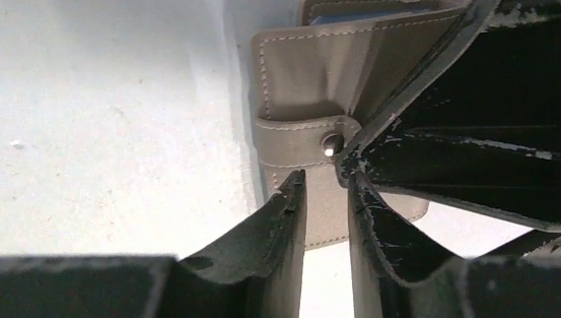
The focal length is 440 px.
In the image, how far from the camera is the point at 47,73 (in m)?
0.13

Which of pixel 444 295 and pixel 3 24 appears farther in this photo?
pixel 3 24

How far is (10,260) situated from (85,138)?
0.387 ft

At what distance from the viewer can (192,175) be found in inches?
6.73

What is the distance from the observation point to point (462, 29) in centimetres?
10.8

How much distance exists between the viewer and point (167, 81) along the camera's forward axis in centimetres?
14.8

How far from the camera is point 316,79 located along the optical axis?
15.2 cm

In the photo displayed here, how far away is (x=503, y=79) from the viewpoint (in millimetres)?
113

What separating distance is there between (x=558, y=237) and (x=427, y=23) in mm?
264

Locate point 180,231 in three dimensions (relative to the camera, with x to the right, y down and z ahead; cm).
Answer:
(-3.9, 2.8, 18.3)

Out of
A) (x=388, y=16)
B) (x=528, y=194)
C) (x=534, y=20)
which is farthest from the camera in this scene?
(x=388, y=16)

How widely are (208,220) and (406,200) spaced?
91 mm

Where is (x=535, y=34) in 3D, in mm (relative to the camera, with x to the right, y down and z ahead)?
(64, -31, 101)

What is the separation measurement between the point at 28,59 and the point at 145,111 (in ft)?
0.12

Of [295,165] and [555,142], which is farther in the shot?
[295,165]

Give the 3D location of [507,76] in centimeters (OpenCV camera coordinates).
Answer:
(6.2, -2.2, 11.2)

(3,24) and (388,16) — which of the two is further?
(388,16)

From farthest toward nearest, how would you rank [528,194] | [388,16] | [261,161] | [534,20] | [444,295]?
[261,161] > [388,16] > [528,194] > [534,20] > [444,295]

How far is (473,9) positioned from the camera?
0.11m

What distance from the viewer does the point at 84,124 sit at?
5.74 inches

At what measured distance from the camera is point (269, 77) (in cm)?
15.0

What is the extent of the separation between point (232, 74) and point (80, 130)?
0.05 m
